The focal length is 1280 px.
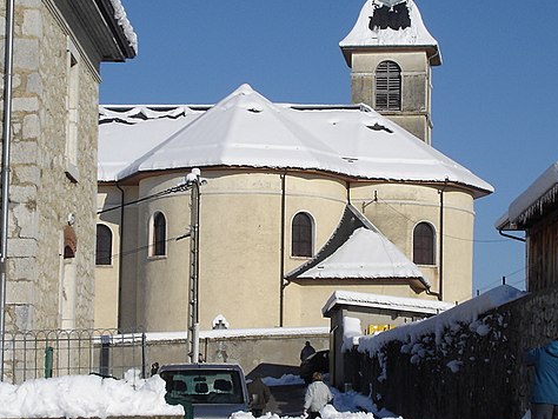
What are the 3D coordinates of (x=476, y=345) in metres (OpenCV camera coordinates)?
(3.27, 2.25, 21.04)

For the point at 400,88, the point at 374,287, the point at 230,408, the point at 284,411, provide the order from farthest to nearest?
the point at 400,88 > the point at 374,287 > the point at 284,411 > the point at 230,408

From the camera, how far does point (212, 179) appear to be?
46049 mm

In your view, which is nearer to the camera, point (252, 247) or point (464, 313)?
point (464, 313)

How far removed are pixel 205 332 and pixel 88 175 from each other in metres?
19.6

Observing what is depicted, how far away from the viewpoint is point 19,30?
17.8 m

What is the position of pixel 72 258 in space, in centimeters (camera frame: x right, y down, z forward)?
(-335, 79, 2078)

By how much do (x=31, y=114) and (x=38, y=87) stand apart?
0.39m

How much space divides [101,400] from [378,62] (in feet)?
172

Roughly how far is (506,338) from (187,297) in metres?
26.3

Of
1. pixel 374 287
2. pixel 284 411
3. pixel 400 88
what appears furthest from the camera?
pixel 400 88

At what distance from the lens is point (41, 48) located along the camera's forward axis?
18.0 metres

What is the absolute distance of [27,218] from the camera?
17557 millimetres

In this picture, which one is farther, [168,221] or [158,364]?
[168,221]

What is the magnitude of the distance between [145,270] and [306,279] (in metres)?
6.09

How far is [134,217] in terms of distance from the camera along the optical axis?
48702mm

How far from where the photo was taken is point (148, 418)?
496 inches

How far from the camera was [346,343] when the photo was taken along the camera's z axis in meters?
35.6

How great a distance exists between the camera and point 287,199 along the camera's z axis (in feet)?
152

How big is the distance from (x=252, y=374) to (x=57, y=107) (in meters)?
23.1

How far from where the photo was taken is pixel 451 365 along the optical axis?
22391mm

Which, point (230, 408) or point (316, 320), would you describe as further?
point (316, 320)

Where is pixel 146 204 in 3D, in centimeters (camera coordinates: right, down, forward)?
(-494, -20, 4781)
